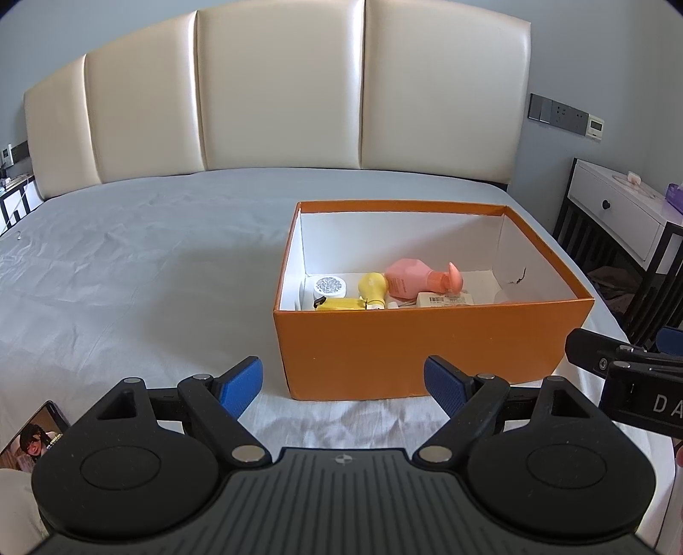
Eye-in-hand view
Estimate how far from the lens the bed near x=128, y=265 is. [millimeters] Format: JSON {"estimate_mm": 485}
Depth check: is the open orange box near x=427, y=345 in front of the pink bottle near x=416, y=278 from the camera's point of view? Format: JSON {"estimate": true}
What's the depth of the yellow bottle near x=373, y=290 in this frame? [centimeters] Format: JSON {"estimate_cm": 38.9}
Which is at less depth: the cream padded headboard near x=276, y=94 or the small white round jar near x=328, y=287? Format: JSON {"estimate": "small white round jar"}
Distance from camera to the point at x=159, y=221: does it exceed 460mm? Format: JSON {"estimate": true}
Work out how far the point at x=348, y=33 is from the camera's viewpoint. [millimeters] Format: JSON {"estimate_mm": 628}
